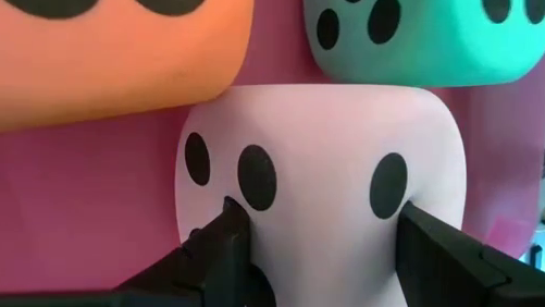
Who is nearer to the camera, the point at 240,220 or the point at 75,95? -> point at 75,95
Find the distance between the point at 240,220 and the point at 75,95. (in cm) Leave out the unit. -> 4.5
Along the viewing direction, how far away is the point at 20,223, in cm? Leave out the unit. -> 13.0
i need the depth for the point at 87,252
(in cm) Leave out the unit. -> 14.1
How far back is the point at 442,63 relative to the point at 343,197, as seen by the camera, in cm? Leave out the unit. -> 3.3
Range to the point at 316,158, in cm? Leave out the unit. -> 8.3
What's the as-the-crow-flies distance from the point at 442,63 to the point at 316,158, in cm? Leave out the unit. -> 6.4
